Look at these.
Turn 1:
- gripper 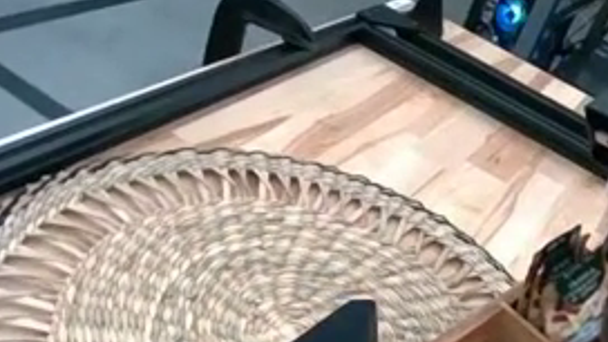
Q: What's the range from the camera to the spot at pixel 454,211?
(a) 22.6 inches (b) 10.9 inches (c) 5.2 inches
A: a
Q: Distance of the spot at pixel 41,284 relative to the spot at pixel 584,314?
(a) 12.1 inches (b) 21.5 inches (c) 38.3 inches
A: a
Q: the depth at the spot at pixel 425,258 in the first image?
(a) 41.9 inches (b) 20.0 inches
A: b
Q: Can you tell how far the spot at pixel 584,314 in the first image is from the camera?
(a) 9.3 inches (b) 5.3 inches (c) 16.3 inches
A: c
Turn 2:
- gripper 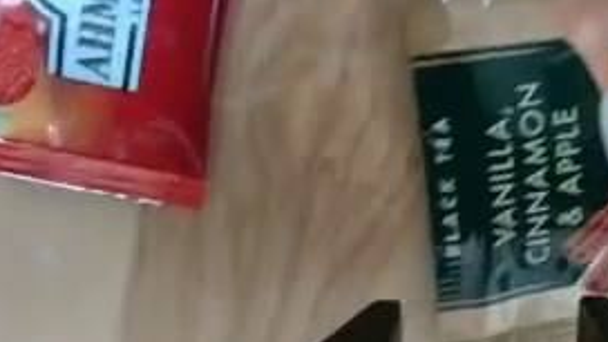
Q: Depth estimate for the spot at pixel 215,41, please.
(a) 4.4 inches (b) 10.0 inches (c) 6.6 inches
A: a
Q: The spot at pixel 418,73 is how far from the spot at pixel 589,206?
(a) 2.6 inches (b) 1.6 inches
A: b
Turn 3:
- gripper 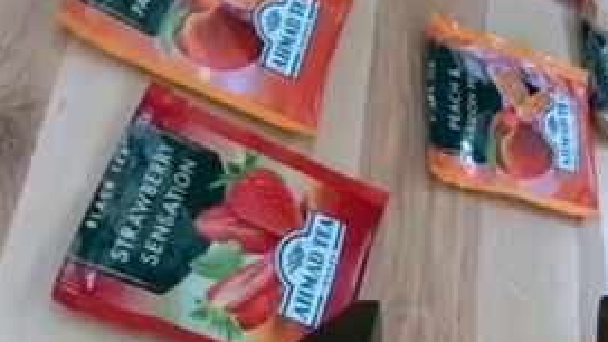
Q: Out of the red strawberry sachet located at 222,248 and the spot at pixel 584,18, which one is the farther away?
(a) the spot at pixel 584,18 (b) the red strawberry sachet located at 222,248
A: a
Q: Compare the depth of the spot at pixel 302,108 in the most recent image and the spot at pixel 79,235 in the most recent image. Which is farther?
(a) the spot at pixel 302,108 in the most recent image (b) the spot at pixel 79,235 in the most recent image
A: a
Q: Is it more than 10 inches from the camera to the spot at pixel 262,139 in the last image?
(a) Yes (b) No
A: b
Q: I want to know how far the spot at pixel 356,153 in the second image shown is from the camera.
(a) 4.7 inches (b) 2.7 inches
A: a
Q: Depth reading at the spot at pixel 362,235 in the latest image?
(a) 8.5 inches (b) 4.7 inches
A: a
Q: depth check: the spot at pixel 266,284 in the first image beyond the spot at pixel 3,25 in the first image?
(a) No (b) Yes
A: a
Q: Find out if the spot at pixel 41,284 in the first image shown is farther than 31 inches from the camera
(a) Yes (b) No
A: b
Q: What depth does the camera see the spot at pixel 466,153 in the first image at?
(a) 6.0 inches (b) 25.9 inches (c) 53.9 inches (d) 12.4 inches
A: b
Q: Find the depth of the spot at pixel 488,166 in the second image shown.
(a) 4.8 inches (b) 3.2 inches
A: a
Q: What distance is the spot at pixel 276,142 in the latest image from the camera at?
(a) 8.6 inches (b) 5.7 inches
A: a
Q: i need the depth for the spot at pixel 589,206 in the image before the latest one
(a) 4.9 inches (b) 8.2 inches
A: a
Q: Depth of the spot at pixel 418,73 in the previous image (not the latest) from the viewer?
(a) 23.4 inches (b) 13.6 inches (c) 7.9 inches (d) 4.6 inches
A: d
